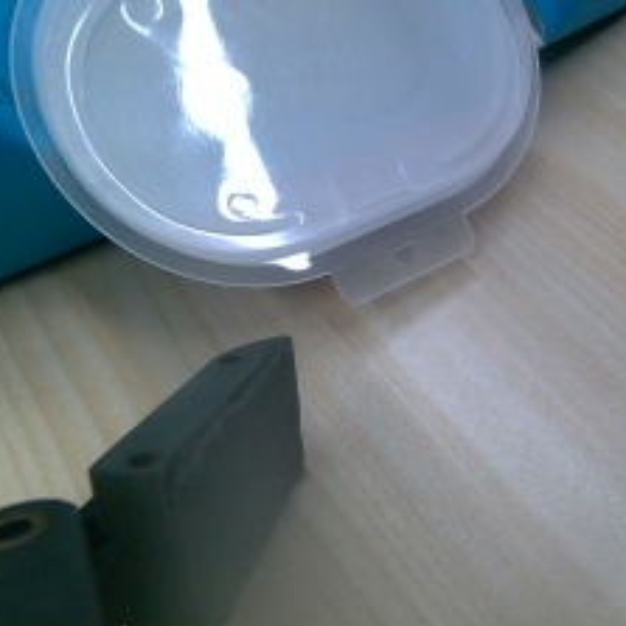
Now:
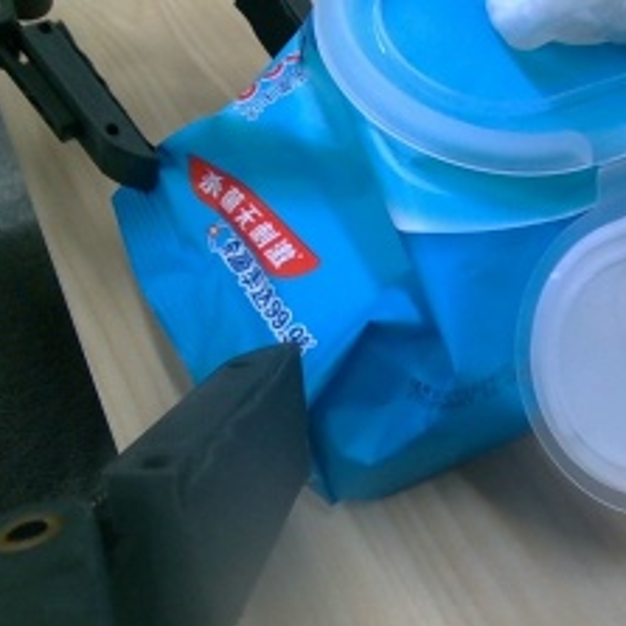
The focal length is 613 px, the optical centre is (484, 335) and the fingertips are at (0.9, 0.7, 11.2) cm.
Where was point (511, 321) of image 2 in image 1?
[1, 26]
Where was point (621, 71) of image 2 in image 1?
out of view
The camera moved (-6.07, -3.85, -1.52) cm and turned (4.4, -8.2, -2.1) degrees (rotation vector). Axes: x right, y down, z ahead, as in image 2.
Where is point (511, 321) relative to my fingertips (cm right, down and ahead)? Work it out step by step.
In image 1: (1, 26)
Lens distortion: small
Without the rotation = (1, 26) rotated by (-4.4, 8.2, 2.1) degrees = (151, 94)
Disparity in x = 151 - 511 = -360 px
Pixels from centre = 151 - 484 = -333 px
Depth = (focal length * move right - pixels from centre * move ahead) / disparity = (613 * (-6.07) - (-333) * (-1.52)) / (-360) = (-3720.91 - 506.16) / (-360) = -4227.07 / (-360) = 11.7 cm
Right of the camera = (x - centre x) * depth / focal length = (511 - 484) * 11.7 / 613 = 0.5 cm
Down from the camera = (y - centre y) * depth / focal length = (321 - 335) * 11.7 / 613 = -0.3 cm
Offset = (right, down, depth) - fingertips = (0.5, -0.3, 11.7) - (0.9, 0.7, 11.2) = (-0.4, -1.0, 0.5) cm
Between the fingers? maybe
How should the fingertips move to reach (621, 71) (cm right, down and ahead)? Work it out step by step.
In image 1: out of view, so can't triangulate
Depth ~ 12.7 cm
Right of the camera = (x - centre x) * depth / focal length = (621 - 484) * 12.7 / 613 = 2.8 cm
Down from the camera = (y - centre y) * depth / focal length = (71 - 335) * 12.7 / 613 = -5.5 cm
Offset = (right, down, depth) - fingertips = (2.8, -5.5, 12.7) - (0.9, 0.7, 11.2) = (1.9, -6.2, 1.5) cm
Between the fingers? no
